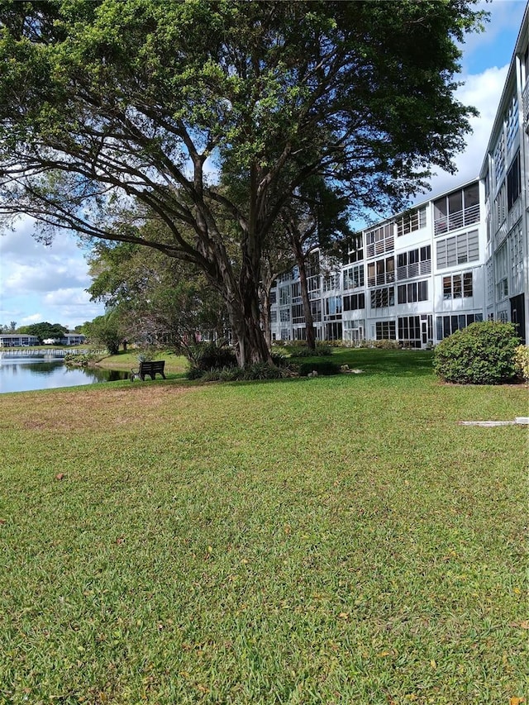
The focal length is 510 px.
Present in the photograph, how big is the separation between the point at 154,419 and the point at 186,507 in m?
5.28

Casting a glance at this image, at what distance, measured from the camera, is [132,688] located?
253cm

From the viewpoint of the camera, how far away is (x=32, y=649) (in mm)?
2855

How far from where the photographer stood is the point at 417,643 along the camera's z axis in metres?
2.77

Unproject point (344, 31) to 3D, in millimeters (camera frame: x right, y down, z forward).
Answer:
(2014, -8100, 12836)

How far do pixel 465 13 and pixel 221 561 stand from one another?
14.8m

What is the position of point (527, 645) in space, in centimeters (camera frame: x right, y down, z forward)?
(143, 158, 275)

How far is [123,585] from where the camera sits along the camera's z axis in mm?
3500

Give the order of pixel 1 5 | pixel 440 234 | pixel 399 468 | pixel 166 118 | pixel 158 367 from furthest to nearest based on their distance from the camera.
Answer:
1. pixel 440 234
2. pixel 158 367
3. pixel 166 118
4. pixel 1 5
5. pixel 399 468

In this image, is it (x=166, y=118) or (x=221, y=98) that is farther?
(x=166, y=118)

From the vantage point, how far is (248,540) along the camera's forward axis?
412 cm

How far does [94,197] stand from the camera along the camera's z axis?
17.1 meters

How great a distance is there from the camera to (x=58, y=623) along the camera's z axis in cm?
309

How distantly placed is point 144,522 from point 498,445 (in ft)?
15.3

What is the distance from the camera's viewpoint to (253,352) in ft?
60.0

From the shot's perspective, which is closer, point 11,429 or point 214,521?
point 214,521

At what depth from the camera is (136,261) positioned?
26.3 meters

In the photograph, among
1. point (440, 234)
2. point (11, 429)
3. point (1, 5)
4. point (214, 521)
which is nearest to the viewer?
point (214, 521)

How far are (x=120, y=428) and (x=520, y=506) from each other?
672cm

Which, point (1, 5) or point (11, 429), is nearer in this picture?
point (11, 429)

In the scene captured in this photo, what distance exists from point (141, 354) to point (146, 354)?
1573mm

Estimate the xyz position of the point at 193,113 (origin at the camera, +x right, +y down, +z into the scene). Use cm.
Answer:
(-165, -552, 1175)

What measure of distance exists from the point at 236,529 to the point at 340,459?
7.54 ft
